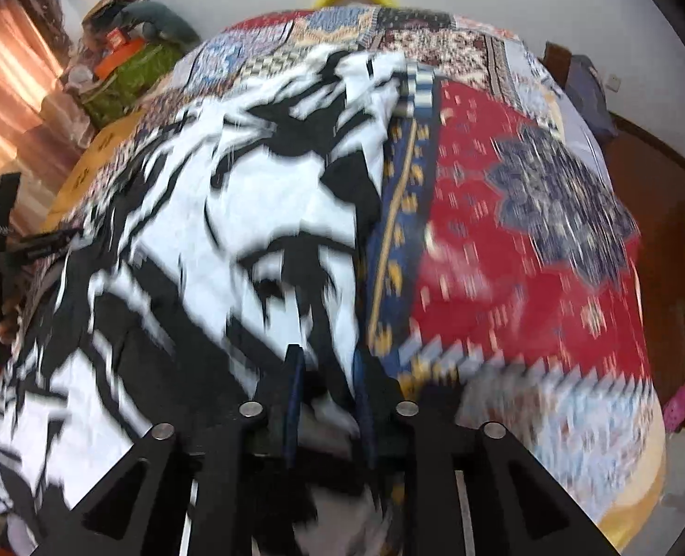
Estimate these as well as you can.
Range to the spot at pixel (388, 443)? 0.068 metres.
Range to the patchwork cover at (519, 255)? 0.121 metres.
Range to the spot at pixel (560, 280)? 0.109 metres.
